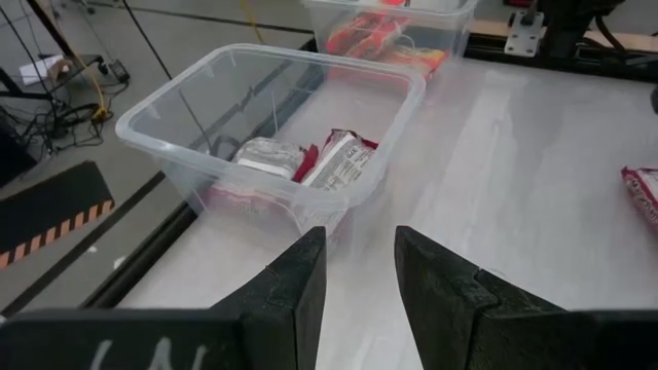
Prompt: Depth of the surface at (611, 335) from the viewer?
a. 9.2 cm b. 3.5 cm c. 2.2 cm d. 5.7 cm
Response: b

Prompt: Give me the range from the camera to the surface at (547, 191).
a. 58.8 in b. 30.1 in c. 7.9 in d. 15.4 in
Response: d

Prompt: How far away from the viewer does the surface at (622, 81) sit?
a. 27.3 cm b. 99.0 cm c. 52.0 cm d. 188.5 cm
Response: c

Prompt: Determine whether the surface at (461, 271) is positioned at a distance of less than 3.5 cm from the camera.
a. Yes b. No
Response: b

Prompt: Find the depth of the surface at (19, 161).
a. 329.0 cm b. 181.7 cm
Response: b

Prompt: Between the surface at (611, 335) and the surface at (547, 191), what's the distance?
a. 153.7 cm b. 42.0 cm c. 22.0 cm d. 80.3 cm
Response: b

